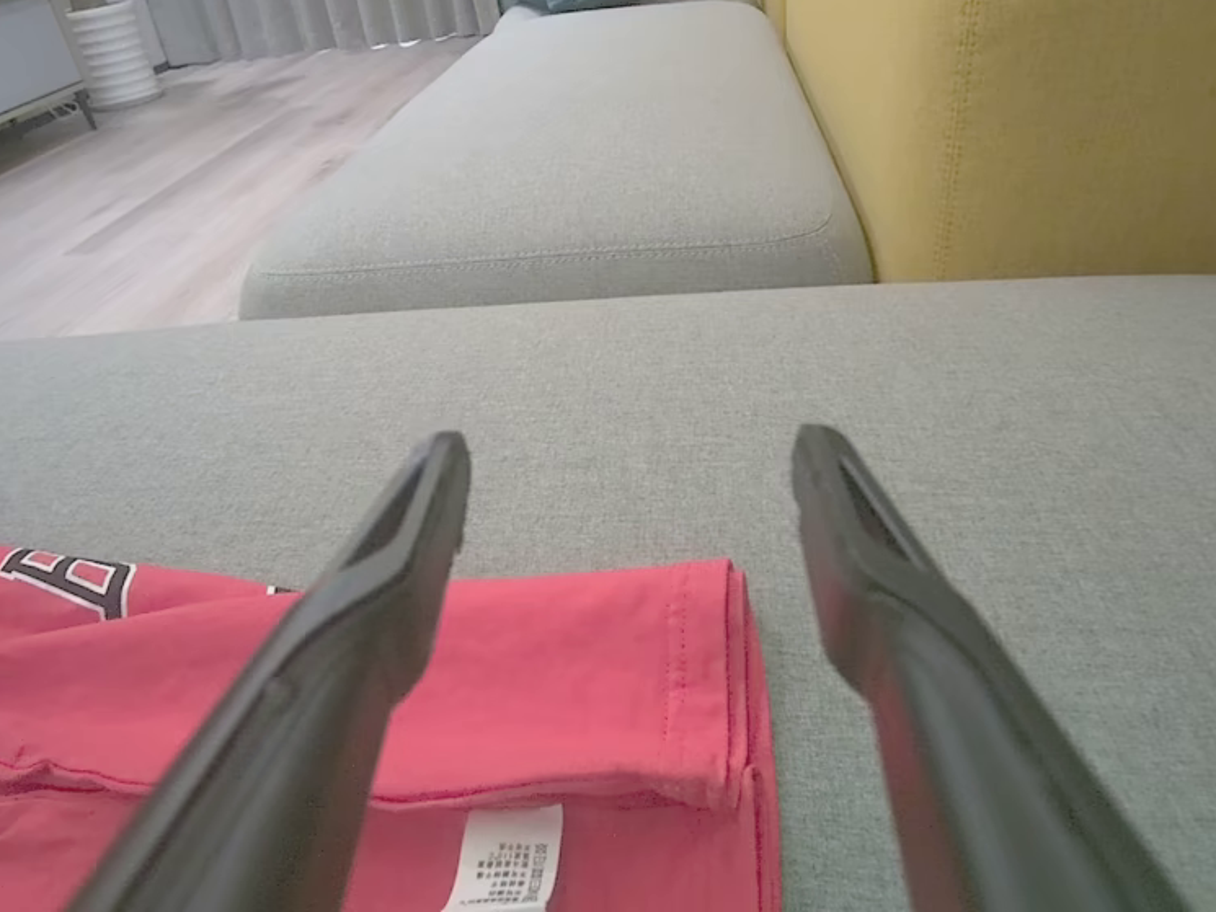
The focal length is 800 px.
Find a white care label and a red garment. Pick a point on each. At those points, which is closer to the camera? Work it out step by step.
White care label: pixel (513, 836), depth ≈ 20.9 cm
Red garment: pixel (41, 664), depth ≈ 26.7 cm
Depths: 20.9 < 26.7
Closer: white care label
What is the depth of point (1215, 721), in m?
0.22
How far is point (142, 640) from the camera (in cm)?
26.5
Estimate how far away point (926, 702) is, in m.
0.07
